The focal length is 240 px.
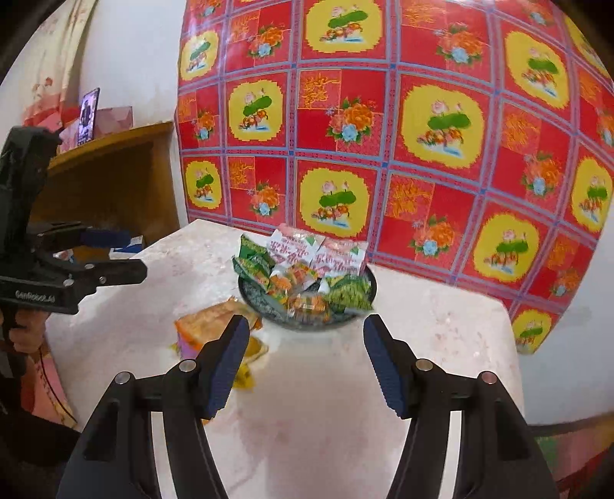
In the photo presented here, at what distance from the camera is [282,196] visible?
396mm

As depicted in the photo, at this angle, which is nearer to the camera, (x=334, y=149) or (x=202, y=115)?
(x=334, y=149)

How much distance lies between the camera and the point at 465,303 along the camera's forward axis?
0.914ft

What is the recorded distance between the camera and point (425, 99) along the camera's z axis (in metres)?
0.227

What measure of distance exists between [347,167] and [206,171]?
297mm

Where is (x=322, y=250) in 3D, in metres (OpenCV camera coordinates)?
(0.019, -0.009, 0.319)

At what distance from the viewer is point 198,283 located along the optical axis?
0.302 meters

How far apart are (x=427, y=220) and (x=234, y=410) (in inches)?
13.13

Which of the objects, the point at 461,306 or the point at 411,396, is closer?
the point at 411,396

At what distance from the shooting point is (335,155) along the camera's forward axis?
0.323m

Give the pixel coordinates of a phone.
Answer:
(87, 115)

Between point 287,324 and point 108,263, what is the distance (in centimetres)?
17.5

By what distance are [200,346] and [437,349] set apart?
0.769 feet

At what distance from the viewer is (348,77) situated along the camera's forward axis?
25.4cm

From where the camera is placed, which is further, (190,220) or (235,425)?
(190,220)

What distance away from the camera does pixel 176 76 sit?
34.5 centimetres

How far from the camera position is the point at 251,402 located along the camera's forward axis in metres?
0.171

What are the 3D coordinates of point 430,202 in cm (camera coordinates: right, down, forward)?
(17.3, -7.8, 29.6)
